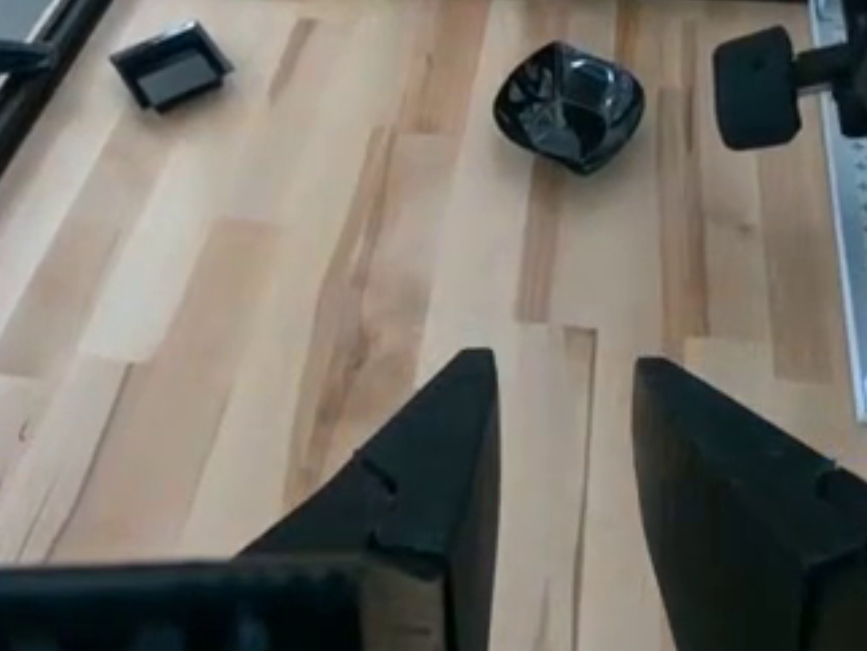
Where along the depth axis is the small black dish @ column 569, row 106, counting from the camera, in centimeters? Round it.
Estimated at 51 centimeters.
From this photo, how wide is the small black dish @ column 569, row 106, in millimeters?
I'd put it at 82 millimeters.
